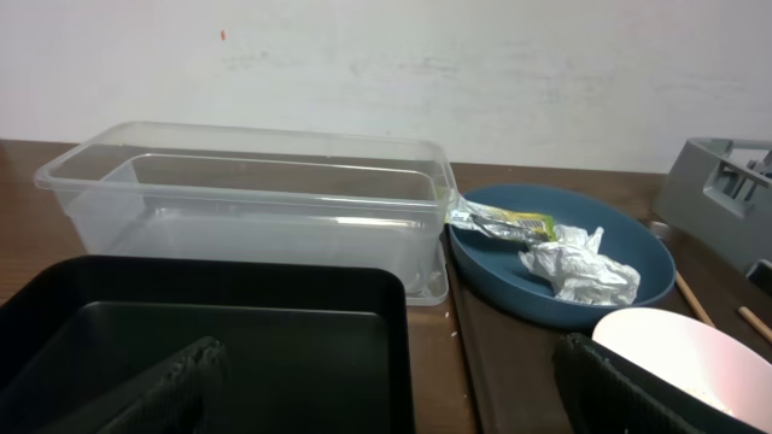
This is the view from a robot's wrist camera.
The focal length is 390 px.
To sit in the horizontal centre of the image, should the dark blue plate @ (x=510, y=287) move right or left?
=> Left.
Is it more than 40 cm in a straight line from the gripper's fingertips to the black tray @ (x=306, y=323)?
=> No.
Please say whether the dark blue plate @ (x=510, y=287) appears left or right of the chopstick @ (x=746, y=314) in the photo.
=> Left.
